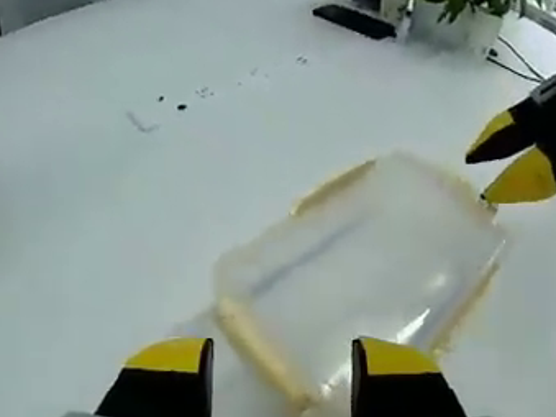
1. Looking at this photo, what's the depth of the point at [15, 227]? Use a full sentence.
In this image, the depth of the point at [15, 227] is roughly 24.3 cm.
2. From where this photo was taken, how far away is the point at [184, 46]? Use a full sentence.
Seen from the camera, the point at [184, 46] lies at a depth of 48.7 cm.
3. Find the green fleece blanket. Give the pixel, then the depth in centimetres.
I can't answer that: there isn't a green fleece blanket in the photo.
